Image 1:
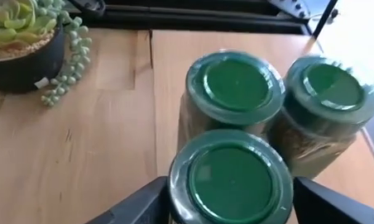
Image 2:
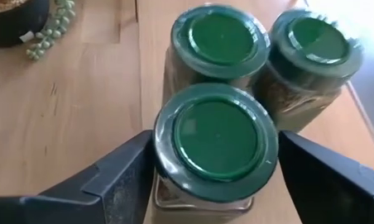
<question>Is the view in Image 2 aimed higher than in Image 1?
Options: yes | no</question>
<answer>no</answer>
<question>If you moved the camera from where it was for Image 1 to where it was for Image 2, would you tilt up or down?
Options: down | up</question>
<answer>down</answer>
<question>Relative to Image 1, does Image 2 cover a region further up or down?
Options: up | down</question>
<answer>down</answer>
